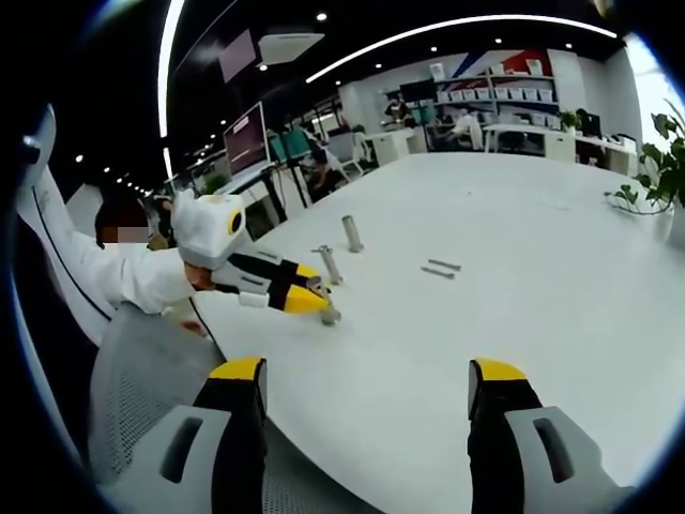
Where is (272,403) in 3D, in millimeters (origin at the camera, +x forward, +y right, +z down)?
(197, -90, 150)

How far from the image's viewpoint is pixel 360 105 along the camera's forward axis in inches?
187.62

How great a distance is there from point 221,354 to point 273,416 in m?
0.163

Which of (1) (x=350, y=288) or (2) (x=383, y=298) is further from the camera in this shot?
(1) (x=350, y=288)

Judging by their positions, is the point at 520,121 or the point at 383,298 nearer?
the point at 383,298

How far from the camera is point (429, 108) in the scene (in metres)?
3.220

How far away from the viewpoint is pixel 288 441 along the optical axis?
6.26 inches

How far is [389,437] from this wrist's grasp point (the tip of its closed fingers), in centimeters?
8.9

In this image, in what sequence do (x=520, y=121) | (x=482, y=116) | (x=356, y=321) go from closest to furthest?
(x=356, y=321) < (x=520, y=121) < (x=482, y=116)

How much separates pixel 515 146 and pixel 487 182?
362.6 cm

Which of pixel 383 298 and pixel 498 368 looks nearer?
pixel 498 368

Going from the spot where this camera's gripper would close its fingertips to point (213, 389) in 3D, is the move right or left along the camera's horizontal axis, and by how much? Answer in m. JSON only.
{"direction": "left", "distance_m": 0.082}

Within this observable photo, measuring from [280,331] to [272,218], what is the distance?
2.384 metres

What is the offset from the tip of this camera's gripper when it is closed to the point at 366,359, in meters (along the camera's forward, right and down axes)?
(0.096, 0.006, 0.039)

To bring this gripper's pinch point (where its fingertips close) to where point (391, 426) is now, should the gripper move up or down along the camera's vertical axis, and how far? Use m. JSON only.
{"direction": "down", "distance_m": 0.077}

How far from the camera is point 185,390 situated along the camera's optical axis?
166 mm

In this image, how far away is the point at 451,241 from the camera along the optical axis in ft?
1.158

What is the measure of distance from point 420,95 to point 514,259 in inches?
157.33

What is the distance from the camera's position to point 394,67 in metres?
4.029

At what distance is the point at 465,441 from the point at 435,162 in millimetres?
950

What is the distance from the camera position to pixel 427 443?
0.433 ft

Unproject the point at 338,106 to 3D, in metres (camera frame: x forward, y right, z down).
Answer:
(4.826, -0.467, -3.982)

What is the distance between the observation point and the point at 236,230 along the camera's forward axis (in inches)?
8.53

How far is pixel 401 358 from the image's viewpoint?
0.693ft

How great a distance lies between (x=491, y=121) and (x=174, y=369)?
540.9cm

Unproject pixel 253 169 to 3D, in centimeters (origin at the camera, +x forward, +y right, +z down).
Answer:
(74.8, -39.3, -35.1)

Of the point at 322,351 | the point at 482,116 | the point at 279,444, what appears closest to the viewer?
the point at 279,444
